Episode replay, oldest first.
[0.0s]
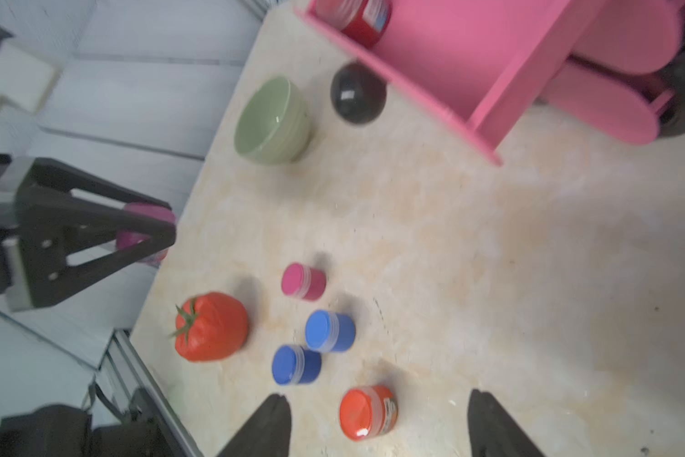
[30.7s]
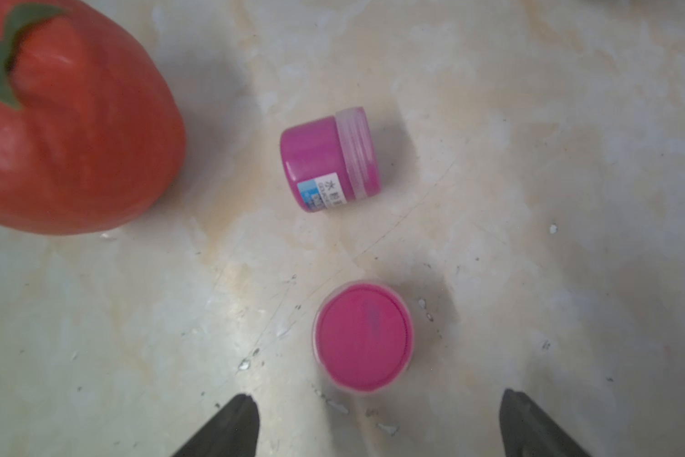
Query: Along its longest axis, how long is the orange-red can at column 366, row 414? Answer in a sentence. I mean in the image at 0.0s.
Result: The longest side of the orange-red can at column 366, row 414 is approximately 4.4 centimeters.
